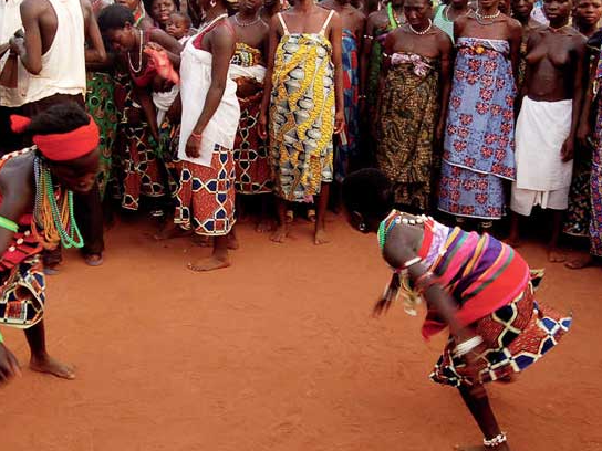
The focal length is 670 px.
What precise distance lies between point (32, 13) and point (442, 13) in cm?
361

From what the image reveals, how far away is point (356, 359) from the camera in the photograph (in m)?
3.66

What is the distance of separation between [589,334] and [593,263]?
1.37m

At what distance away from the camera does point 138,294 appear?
4442 mm

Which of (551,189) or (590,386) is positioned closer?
(590,386)

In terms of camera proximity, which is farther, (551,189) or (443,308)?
(551,189)

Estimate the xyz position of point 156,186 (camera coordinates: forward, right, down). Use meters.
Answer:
(5.64, -1.24, -0.34)

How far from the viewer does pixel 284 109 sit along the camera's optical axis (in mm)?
5239

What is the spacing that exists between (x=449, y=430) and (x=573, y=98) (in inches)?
126

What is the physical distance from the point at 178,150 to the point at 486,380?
300 centimetres

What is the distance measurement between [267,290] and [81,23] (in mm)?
2253

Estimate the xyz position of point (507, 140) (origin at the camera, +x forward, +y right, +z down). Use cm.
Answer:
(549, 166, -69)

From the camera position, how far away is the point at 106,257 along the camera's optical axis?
5118mm

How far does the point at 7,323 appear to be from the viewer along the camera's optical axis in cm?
277

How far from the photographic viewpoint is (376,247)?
5507mm

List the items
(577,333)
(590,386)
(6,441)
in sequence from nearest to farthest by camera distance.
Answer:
1. (6,441)
2. (590,386)
3. (577,333)

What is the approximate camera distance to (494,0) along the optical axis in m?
5.16

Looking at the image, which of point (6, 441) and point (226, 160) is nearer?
point (6, 441)

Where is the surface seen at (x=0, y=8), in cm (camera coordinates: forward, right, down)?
(469, -218, -158)

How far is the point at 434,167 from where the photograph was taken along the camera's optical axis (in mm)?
5949

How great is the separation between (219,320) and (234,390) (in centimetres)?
84

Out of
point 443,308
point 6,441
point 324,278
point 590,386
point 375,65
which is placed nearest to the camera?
point 443,308

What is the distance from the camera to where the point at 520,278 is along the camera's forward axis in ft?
8.82
